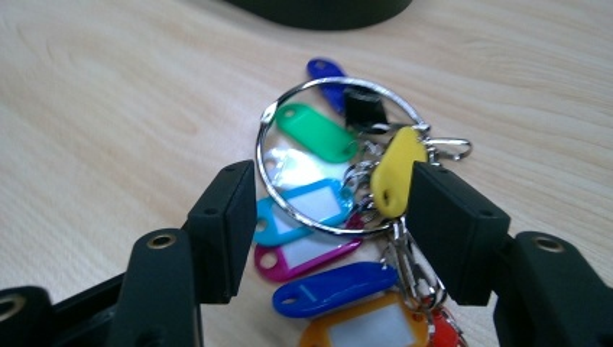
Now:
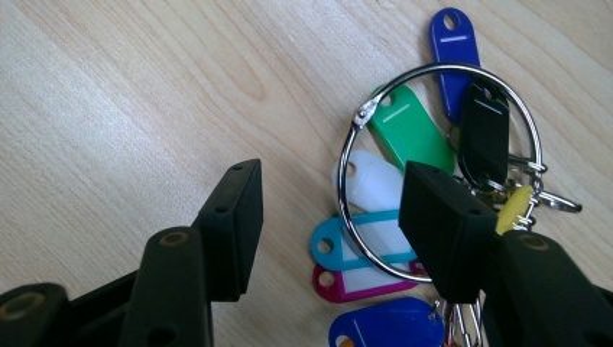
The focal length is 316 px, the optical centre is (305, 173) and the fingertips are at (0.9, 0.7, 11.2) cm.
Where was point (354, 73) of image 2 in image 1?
[262, 104]
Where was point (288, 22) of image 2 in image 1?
[211, 87]
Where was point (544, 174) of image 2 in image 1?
[428, 131]
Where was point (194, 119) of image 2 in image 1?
[140, 155]
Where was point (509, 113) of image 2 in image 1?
[383, 102]
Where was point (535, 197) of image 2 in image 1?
[430, 147]
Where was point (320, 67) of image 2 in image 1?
[237, 106]
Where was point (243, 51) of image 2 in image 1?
[179, 108]
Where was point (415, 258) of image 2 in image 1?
[347, 217]
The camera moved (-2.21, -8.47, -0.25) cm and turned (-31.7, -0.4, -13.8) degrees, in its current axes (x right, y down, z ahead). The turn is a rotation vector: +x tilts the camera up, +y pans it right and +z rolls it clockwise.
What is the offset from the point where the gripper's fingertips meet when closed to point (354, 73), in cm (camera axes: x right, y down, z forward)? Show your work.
Same point in image 1: (262, 104)
Lens distortion: small
Corrected for the turn = (262, 104) rotated by (31.7, 0.4, 13.8) degrees = (300, -143)
Parallax in y = -143 − 73 = -216 px
Pixels from centre = -143 − 173 = -316 px
Depth = (focal length × move down − pixels from centre × move ahead) ÷ parallax = (316 × (-8.47) − (-316) × (-0.25)) ÷ (-216) = (-2676.52 − 79) ÷ (-216) = -2755.52 ÷ (-216) = 12.8 cm
Right of the camera = (x − centre x) × depth ÷ focal length = (354 − 305) × 12.8 ÷ 316 = 2.0 cm
Down from the camera = (y − centre y) × depth ÷ focal length = (73 − 173) × 12.8 ÷ 316 = -4.1 cm
From the fingertips = (right, down, depth) − fingertips = (2.0, -4.1, 12.8) − (0.9, 0.7, 11.2) = (1.1, -4.8, 1.6) cm
Would closing now pinch that exact spot? no
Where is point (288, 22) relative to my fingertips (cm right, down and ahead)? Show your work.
Same point in image 1: (211, 87)
Lens distortion: small
Corrected for the turn = (211, 87) rotated by (31.7, 0.4, 13.8) degrees = (233, -197)
Parallax in y = -197 − 22 = -219 px
Pixels from centre = -197 − 173 = -370 px
Depth = (focal length × move down − pixels from centre × move ahead) ÷ parallax = (316 × (-8.47) − (-370) × (-0.25)) ÷ (-219) = (-2676.52 − 92.5) ÷ (-219) = -2769.02 ÷ (-219) = 12.6 cm
Right of the camera = (x − centre x) × depth ÷ focal length = (288 − 305) × 12.6 ÷ 316 = -0.7 cm
Down from the camera = (y − centre y) × depth ÷ focal length = (22 − 173) × 12.6 ÷ 316 = -6.0 cm
From the fingertips = (right, down, depth) − fingertips = (-0.7, -6.0, 12.6) − (0.9, 0.7, 11.2) = (-1.6, -6.7, 1.4) cm
Would closing now pinch that exact spot? no
